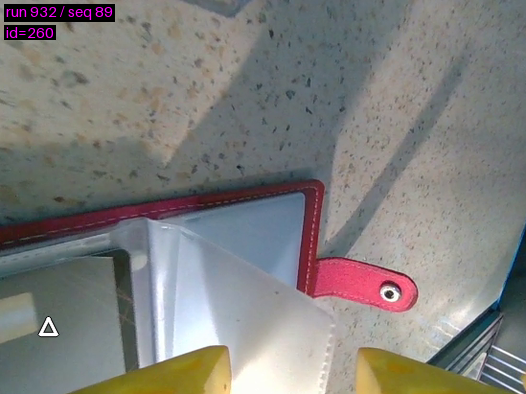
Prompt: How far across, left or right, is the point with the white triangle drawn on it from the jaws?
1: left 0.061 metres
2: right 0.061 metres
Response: 1

